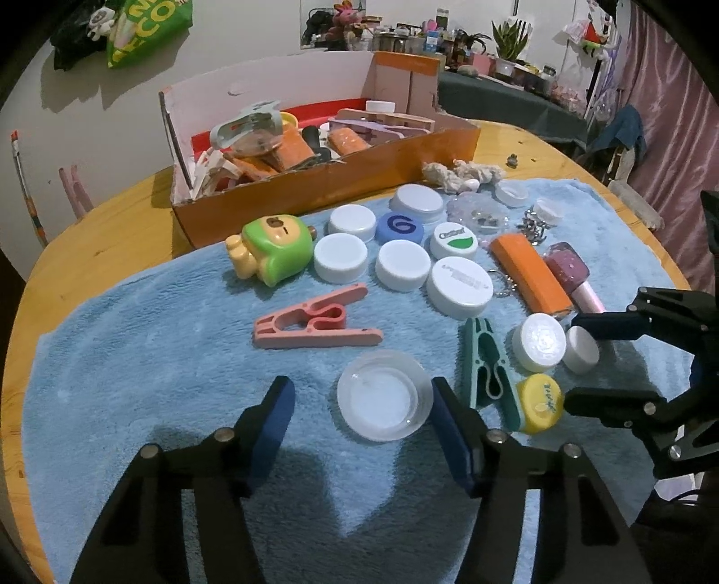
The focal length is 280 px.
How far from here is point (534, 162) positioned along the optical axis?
0.314m

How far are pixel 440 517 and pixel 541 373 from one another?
93 mm

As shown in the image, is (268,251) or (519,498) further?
(268,251)

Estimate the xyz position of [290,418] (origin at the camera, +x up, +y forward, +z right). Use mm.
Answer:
(-45, 108, -29)

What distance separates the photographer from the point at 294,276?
15.7 cm

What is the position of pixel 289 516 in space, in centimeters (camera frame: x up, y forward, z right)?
(-8.6, 9.0, -3.0)

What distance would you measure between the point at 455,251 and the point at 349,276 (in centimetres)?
6.7

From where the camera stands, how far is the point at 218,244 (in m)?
0.170

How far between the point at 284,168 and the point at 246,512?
0.213 m

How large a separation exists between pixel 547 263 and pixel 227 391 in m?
0.215

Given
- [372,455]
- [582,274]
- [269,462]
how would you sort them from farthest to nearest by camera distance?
[582,274] > [372,455] > [269,462]

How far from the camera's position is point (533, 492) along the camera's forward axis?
0.305 feet

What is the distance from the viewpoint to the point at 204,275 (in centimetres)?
15.6

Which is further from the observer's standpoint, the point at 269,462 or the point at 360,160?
the point at 360,160

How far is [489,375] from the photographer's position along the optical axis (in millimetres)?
116

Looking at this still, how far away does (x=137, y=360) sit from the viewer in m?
0.122

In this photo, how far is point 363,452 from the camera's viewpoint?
10.8cm

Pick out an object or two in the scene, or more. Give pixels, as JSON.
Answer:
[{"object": "clear lid", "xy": [384, 395]}]
